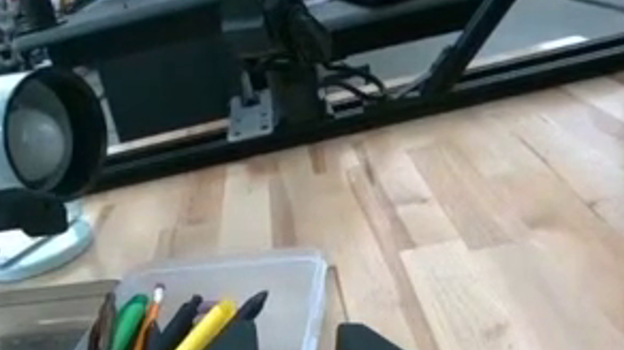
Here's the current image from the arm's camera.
Input: What distance separates point (x=362, y=133) from the camera? I need it in mm. Number only.
Output: 726
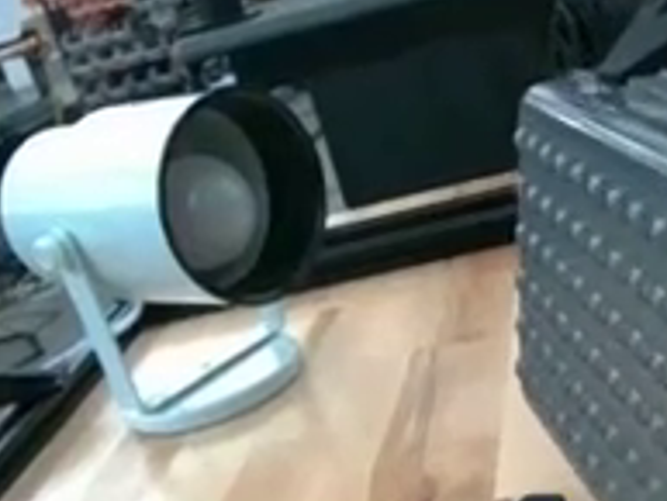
Input: What distance separates point (x=492, y=25) from the camera? I need it in mm. Number only.
Output: 1029
